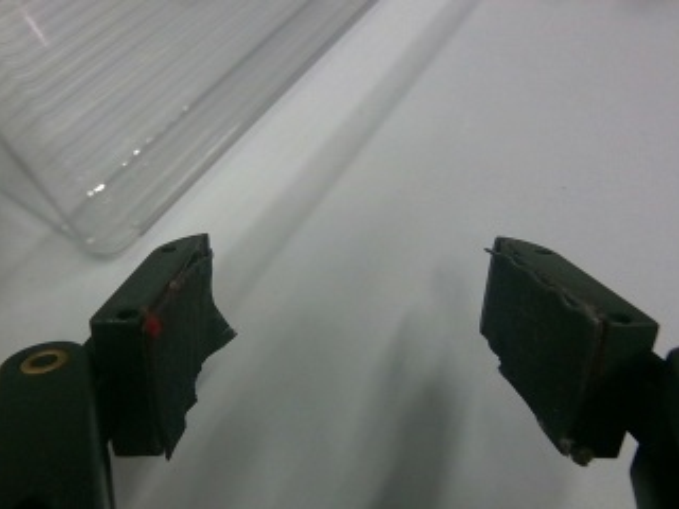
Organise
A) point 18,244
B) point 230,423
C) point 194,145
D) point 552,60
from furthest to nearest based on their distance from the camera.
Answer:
point 552,60 > point 194,145 > point 18,244 > point 230,423

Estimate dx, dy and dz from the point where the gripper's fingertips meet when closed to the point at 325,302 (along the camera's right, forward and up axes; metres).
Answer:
(-0.006, 0.018, -0.006)

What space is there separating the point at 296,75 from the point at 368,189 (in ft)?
0.21

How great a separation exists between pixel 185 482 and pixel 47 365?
0.193 ft

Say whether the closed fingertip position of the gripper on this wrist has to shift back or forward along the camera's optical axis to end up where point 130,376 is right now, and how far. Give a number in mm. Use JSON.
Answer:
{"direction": "back", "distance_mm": 48}

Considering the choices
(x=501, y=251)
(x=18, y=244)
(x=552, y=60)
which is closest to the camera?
(x=501, y=251)

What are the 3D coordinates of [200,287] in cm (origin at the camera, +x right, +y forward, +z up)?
(-2.7, 8.7, -0.6)

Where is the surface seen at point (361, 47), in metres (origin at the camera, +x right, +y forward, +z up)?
(0.009, 0.193, 0.086)

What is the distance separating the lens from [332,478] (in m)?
0.11

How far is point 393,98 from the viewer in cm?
17.7

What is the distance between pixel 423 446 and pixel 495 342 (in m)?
0.04

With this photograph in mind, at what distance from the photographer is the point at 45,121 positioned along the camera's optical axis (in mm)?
165

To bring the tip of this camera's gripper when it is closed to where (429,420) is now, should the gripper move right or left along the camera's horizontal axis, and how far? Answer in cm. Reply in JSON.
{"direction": "right", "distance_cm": 2.1}

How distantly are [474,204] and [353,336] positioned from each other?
0.198ft

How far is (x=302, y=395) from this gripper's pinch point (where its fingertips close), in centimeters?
3.1

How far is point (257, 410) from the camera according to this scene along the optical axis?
4.57 inches

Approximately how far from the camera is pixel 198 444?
11.1cm

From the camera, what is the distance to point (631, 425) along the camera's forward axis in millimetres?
70

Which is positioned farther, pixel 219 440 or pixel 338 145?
pixel 338 145

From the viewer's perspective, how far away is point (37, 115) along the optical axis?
6.57 inches

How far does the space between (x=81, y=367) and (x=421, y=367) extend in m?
0.09

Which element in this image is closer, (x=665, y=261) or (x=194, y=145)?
(x=665, y=261)

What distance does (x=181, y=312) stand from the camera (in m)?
0.08

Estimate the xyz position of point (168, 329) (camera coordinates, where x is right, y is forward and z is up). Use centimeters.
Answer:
(-2.8, 7.2, -1.2)

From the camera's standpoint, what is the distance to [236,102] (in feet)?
0.57

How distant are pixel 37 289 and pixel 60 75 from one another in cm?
9.9
